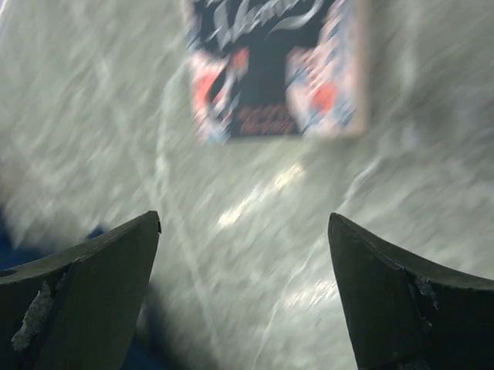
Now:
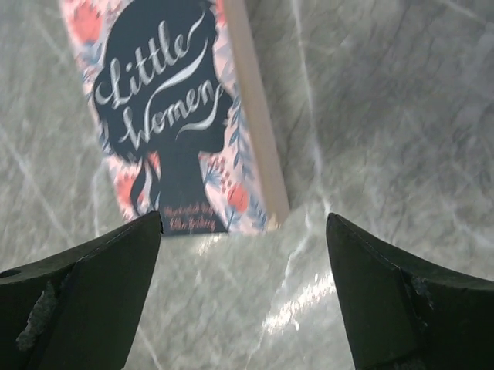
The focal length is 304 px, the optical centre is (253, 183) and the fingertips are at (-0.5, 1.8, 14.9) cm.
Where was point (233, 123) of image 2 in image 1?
[334, 18]
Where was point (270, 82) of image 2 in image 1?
out of view
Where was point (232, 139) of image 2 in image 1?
[331, 34]
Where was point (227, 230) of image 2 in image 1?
[301, 135]
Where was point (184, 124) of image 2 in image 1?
[278, 23]
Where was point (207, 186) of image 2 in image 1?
[289, 89]
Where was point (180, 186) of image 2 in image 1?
[260, 88]
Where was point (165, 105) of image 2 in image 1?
[261, 3]
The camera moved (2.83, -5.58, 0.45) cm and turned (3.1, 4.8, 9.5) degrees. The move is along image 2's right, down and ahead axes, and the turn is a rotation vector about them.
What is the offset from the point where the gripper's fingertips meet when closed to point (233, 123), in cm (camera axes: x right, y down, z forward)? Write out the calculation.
Same point in image 1: (334, 18)
Lens distortion: small
With the camera's turn undone = (334, 18) rotated by (-3.1, -4.8, -9.5) degrees = (280, 32)
Shift in y = 32 - 123 = -91 px
Pixels from centre = 32 - 183 = -151 px
Depth = (focal length × move down - pixels from centre × move ahead) / shift = (304 × (-5.58) - (-151) × 0.45) / (-91) = (-1696.32 - (-67.95)) / (-91) = -1628.37 / (-91) = 17.9 cm
Right of the camera = (x - centre x) × depth / focal length = (233 - 253) × 17.9 / 304 = -1.2 cm
Down from the camera = (y - centre y) × depth / focal length = (123 - 183) × 17.9 / 304 = -3.5 cm
Offset = (right, down, depth) - fingertips = (-1.2, -3.5, 17.9) - (-0.5, 1.8, 14.9) = (-0.7, -5.3, 3.0) cm
Between the fingers? no
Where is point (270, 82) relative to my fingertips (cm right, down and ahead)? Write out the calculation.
Same point in image 1: out of view, so can't triangulate
Estimated depth ≈ 19.8 cm
Right of the camera = (x - centre x) × depth / focal length = (270 - 253) × 19.8 / 304 = 1.1 cm
Down from the camera = (y - centre y) × depth / focal length = (82 - 183) × 19.8 / 304 = -6.6 cm
Offset = (right, down, depth) - fingertips = (1.1, -6.6, 19.8) - (-0.5, 1.8, 14.9) = (1.6, -8.4, 4.9) cm
Between the fingers? no
